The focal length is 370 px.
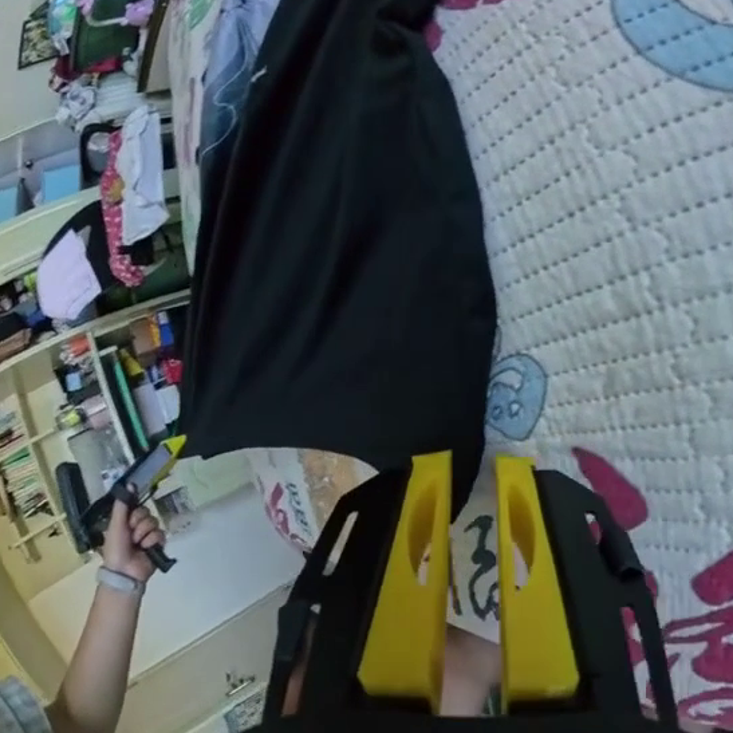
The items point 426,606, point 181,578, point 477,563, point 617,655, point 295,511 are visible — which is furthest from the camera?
point 181,578

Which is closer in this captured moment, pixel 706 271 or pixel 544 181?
pixel 706 271

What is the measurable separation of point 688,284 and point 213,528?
2807 mm

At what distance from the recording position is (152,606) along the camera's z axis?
207.0cm

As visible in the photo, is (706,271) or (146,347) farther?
(146,347)

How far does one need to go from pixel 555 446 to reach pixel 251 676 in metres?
2.257

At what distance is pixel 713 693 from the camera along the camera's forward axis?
69 millimetres

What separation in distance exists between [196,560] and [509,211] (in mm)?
2819

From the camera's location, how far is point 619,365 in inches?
4.14

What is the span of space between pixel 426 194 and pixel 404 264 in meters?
0.031

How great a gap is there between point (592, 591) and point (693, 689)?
137mm

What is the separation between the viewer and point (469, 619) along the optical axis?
0.690 feet

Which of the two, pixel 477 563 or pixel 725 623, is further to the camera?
pixel 477 563

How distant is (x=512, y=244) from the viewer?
131 mm

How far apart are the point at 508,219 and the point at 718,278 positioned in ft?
0.247

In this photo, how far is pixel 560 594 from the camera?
0.188 feet

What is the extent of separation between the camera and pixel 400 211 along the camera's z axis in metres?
0.160

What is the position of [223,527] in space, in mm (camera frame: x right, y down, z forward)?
(-1048, 1030, 2429)

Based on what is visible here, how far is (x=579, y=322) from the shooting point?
11.5 centimetres

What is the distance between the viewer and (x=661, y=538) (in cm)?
9.7

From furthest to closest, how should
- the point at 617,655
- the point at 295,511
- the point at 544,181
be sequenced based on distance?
the point at 295,511
the point at 544,181
the point at 617,655

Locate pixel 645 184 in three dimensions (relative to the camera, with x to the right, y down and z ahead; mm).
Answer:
(74, -59, 86)

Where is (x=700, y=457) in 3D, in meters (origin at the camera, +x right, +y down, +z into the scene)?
(0.103, 0.023, 0.084)
